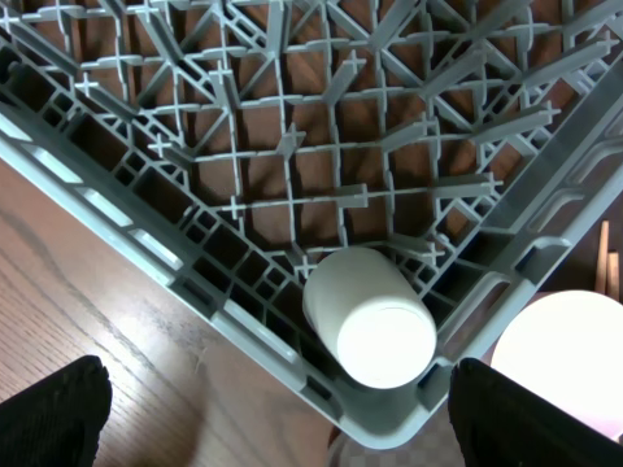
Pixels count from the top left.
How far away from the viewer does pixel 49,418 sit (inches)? 2.8
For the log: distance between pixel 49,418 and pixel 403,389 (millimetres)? 235
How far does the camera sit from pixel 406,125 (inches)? 11.6
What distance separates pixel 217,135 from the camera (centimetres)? 31.1
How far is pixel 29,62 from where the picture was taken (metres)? 0.285
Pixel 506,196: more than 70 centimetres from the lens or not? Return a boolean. false
